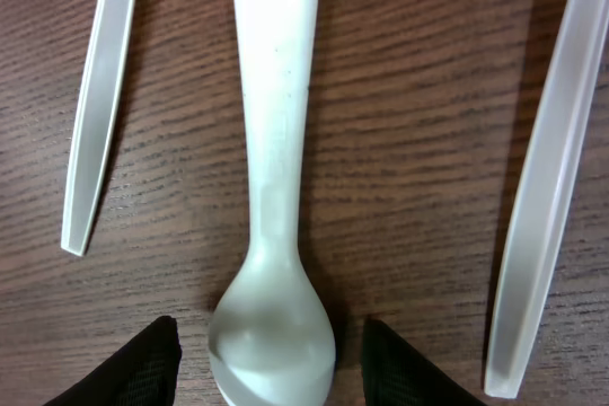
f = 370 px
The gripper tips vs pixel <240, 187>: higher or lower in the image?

lower

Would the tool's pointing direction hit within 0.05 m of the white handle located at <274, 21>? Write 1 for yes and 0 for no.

0

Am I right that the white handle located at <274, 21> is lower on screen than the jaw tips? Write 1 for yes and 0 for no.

0

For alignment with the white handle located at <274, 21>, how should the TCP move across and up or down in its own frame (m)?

right by 0.001 m, up by 0.074 m

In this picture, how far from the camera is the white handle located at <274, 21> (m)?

0.081 m

